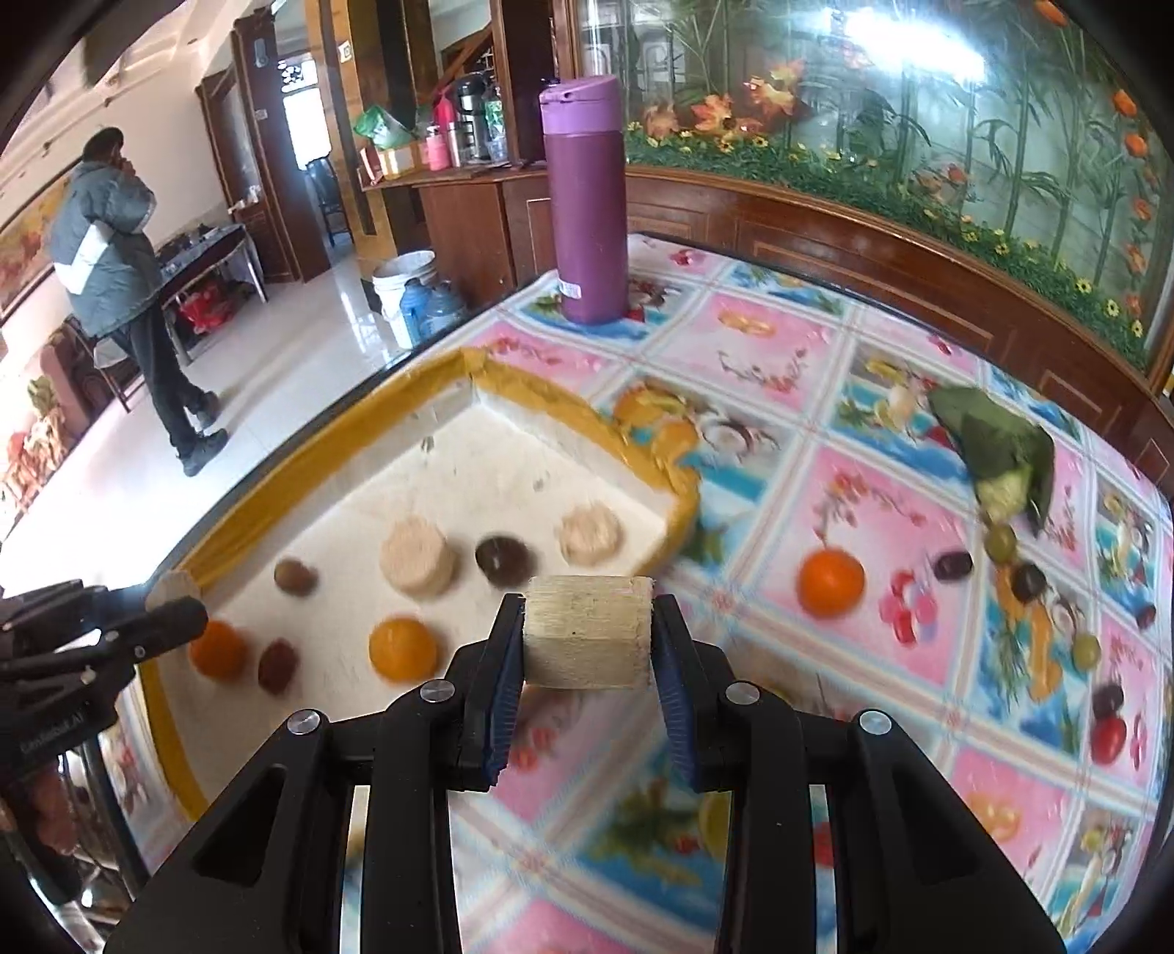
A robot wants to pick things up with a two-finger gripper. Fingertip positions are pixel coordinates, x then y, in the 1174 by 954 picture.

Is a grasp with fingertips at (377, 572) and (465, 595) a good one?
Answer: Yes

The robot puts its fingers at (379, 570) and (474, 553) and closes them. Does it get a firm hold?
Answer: Yes

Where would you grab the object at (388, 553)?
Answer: [[379, 604], [469, 542]]

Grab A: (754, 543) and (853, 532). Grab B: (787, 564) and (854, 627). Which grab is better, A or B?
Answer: B

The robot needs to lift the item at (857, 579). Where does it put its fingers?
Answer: [[781, 558], [864, 628]]

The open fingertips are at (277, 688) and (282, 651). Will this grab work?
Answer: No

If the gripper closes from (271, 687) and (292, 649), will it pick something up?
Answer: No

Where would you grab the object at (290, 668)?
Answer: [[263, 699], [301, 638]]

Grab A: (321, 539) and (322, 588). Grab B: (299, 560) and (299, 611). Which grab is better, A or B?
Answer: B

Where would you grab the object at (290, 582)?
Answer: [[271, 602], [328, 564]]

